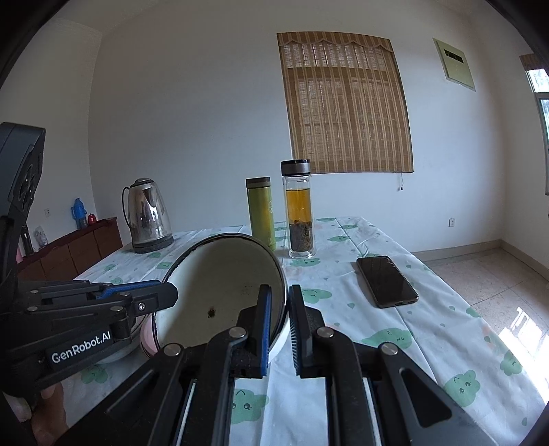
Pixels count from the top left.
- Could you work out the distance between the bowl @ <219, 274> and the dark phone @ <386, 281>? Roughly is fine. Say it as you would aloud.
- twenty-nine centimetres
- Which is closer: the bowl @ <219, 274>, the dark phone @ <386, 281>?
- the bowl
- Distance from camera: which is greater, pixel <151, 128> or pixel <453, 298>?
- pixel <151, 128>
